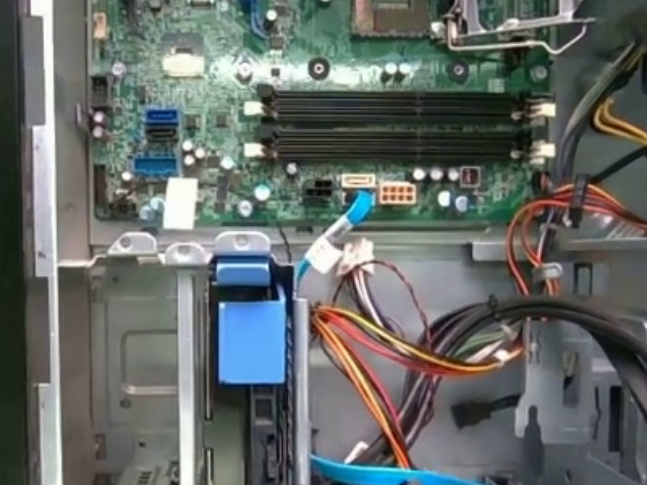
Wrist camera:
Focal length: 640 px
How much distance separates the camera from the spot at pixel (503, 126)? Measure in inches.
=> Its depth is about 13.9 in.
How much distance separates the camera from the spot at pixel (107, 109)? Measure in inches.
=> Its depth is about 12.6 in.
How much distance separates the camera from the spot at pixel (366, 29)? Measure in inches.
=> Its depth is about 13.6 in.
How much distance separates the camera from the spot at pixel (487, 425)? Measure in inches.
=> Its depth is about 14.5 in.
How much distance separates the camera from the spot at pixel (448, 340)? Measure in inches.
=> Its depth is about 12.3 in.
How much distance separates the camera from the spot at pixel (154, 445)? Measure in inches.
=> Its depth is about 13.4 in.
